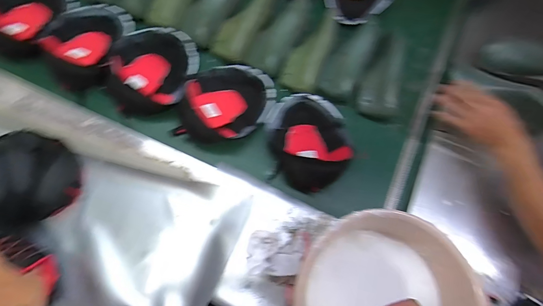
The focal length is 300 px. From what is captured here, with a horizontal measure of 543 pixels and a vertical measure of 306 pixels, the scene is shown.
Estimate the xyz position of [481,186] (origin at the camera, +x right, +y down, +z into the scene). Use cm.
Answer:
(49.7, 8.0, 70.1)

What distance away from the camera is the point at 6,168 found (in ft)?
1.767

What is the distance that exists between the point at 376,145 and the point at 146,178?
54.4 cm

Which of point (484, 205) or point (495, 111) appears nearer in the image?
point (495, 111)

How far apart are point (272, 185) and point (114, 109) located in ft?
1.390

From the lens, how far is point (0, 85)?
69.6cm

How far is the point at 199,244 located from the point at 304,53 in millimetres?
503

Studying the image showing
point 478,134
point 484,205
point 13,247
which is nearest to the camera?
point 13,247

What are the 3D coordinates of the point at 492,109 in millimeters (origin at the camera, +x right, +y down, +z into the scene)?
(400, -78, 536)

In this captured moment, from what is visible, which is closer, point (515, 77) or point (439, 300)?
point (439, 300)

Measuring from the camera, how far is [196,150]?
2.322 feet

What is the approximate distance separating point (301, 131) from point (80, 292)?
1.823 feet

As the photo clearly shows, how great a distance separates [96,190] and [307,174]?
455 millimetres

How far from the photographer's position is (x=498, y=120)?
536 mm

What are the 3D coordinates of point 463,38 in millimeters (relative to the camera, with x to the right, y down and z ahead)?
(526, -315, 812)

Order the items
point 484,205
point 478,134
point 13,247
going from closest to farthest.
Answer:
point 13,247 → point 478,134 → point 484,205

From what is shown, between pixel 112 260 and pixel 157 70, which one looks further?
pixel 157 70

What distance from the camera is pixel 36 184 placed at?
1.855 feet

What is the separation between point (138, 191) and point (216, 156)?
0.611ft

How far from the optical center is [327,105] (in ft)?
2.347

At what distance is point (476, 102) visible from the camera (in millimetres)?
568

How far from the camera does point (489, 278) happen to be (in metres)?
0.622

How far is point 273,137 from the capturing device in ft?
2.336
